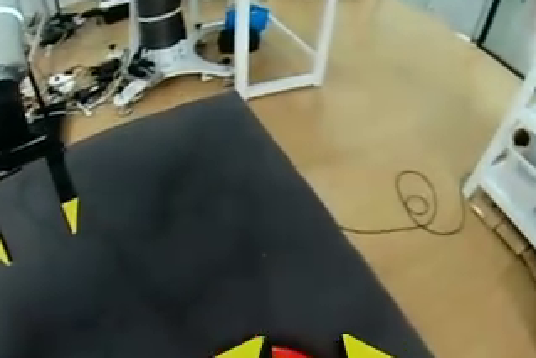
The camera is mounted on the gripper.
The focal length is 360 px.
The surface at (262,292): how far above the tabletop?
0.0 inches
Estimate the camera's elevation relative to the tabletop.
17.3 inches
